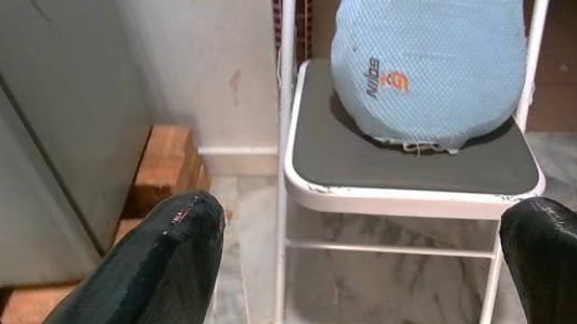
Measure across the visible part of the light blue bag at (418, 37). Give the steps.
True size ≈ 28.3 cm
Edge pixels: (335, 32), (525, 45)
Size in the image = √((525 - 335)² + (45 - 32)²) = 190 px
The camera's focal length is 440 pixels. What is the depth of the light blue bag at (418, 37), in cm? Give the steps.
Depth = focal length · true size / size in the image = 440 · 28.3 / 190 = 65.5 cm
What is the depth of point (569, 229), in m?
0.079
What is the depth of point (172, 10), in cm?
85.6
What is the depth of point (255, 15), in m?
0.868
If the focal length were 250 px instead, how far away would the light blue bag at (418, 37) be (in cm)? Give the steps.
Depth = focal length · true size / size in the image = 250 · 28.3 / 190 = 37.2 cm
